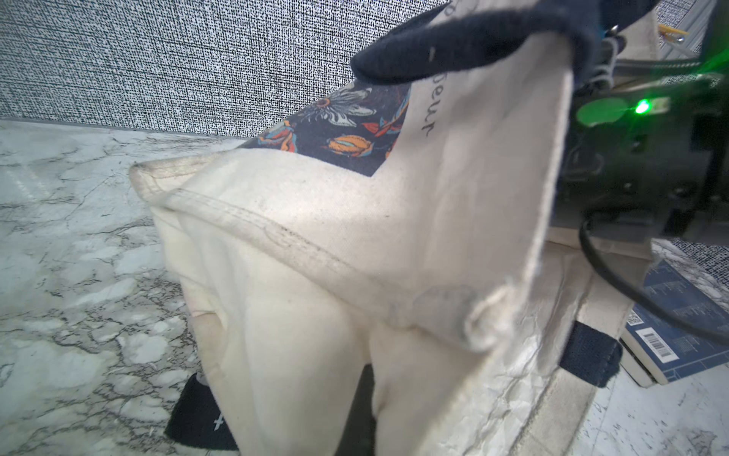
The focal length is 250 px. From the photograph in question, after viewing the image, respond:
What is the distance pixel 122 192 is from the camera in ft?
0.994

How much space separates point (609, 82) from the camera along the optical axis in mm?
86

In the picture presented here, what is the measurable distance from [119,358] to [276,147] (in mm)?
204

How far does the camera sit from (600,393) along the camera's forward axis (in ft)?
0.832

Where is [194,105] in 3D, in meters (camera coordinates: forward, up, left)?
(0.420, 0.196, 0.292)

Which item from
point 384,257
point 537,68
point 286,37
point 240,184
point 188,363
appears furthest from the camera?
point 286,37

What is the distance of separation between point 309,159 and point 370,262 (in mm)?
60

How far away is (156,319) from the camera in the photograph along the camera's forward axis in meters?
0.218

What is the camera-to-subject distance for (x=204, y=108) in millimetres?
426

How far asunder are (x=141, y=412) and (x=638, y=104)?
11.95 inches

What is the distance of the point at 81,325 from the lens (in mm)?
204

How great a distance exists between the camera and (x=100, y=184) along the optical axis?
303 millimetres

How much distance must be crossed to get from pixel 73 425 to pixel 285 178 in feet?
0.708

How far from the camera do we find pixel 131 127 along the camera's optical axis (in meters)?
0.418

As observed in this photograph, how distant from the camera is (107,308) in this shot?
216 mm

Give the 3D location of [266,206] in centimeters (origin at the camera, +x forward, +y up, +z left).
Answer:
(11.2, 1.0, 4.6)

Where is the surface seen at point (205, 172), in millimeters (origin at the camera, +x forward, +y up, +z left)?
(128, 28, 84)

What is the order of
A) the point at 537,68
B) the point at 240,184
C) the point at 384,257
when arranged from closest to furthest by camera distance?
the point at 537,68
the point at 384,257
the point at 240,184

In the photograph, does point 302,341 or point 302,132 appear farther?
point 302,132

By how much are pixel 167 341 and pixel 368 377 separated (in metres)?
0.215

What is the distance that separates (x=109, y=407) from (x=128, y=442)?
28 mm

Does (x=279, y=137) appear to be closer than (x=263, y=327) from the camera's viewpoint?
No
